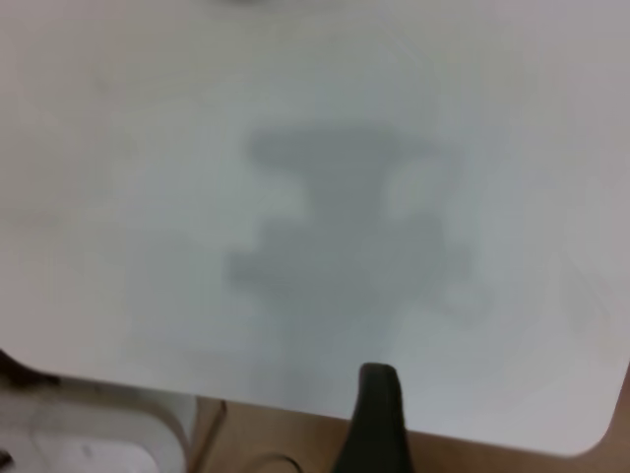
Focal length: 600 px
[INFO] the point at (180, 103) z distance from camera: 382 mm
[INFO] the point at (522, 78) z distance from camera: 415 mm
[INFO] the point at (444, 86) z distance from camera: 407 mm
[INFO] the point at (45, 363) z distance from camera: 387 mm
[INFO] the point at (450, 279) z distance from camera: 423 mm
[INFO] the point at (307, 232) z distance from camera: 403 mm
